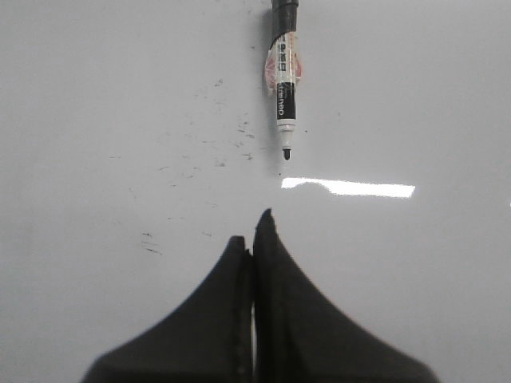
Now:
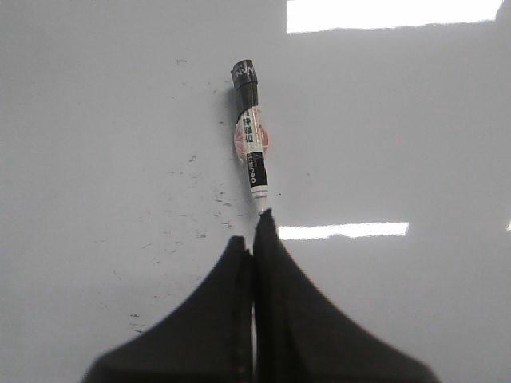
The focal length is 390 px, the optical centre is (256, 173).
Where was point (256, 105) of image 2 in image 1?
[294, 31]
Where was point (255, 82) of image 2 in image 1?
[296, 4]
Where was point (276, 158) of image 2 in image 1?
[307, 92]
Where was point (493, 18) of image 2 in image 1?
out of view
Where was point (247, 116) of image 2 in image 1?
[282, 41]
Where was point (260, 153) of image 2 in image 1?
[292, 84]
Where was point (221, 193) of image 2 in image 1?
[245, 123]
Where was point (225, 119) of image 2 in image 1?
[257, 43]
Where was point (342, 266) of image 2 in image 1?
[361, 211]
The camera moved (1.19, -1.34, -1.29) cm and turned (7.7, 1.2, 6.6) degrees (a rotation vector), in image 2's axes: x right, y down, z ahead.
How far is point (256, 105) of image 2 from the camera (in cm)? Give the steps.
In image 1: (294, 31)
Lens distortion: small
With the camera's turn undone = (294, 31) rotated by (-7.7, -1.2, -6.6) degrees = (272, 85)
Disparity in y = 85 - 105 = -20 px
Pixels from centre = 85 - 173 = -88 px
Depth = (focal length · move down - pixels from centre · move ahead) / disparity = (390 · (-1.34) - (-88) · (-1.29)) / (-20) = (-522.6 - 113.52) / (-20) = -636.12 / (-20) = 31.8 cm
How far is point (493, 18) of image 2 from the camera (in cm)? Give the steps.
In image 1: out of view, so can't triangulate
Depth ≈ 37.1 cm
